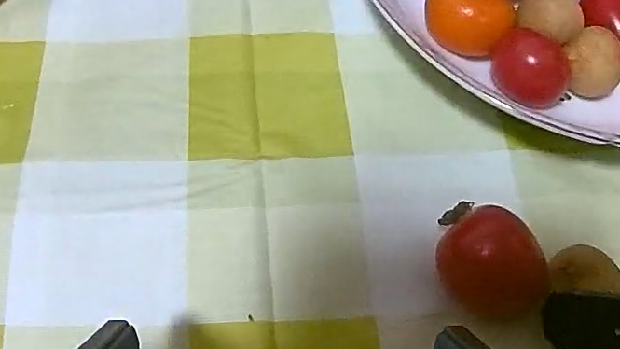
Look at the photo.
Is the right half of the image free of the small red tomato at pixel 491,265?
No.
After turning the picture upside down, would the small red tomato at pixel 491,265 end up nearer the bottom edge than the small orange fruit at pixel 466,12?
No.
Turning the photo upside down by flipping it top to bottom, on which side would the green-and-white checked cloth at pixel 186,134 appear, left or right?
Left.
Turn the image upside down: which of the small red tomato at pixel 491,265 or the small orange fruit at pixel 466,12 would now appear lower?
The small orange fruit.
